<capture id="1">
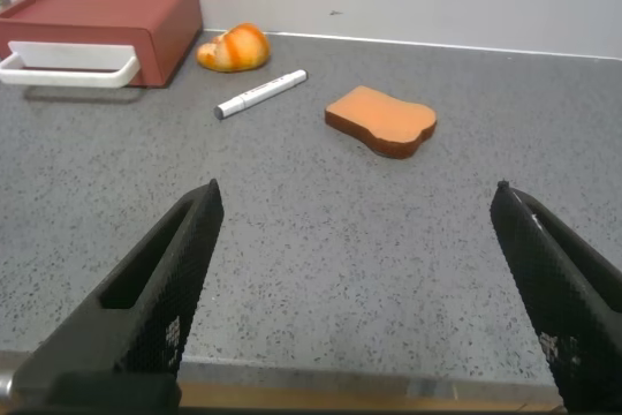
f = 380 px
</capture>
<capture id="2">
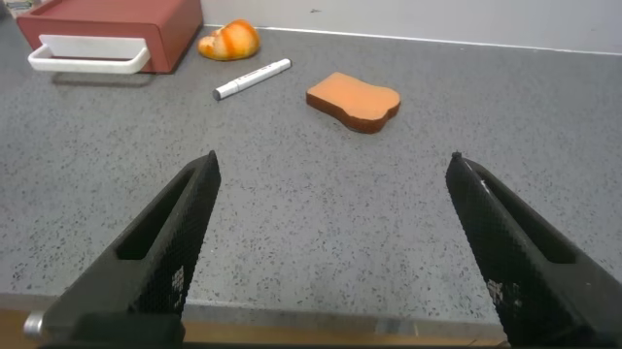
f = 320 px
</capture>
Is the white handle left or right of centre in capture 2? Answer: left
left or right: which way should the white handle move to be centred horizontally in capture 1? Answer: right
